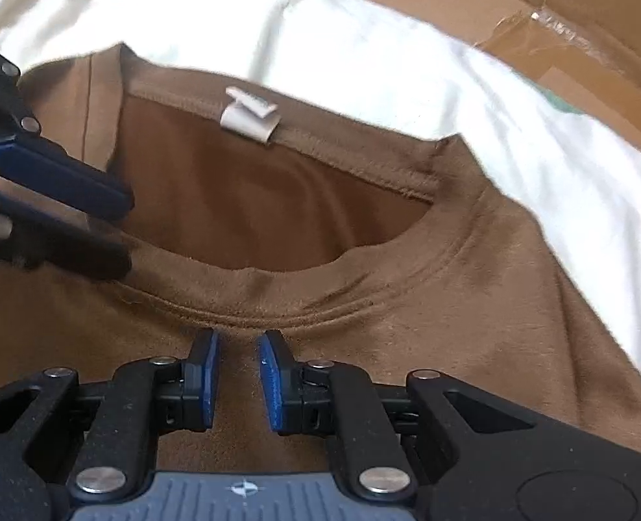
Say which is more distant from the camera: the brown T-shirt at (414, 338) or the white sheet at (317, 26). white sheet
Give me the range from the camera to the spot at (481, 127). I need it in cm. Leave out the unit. 20.1
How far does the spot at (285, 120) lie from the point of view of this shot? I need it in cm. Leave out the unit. 20.2
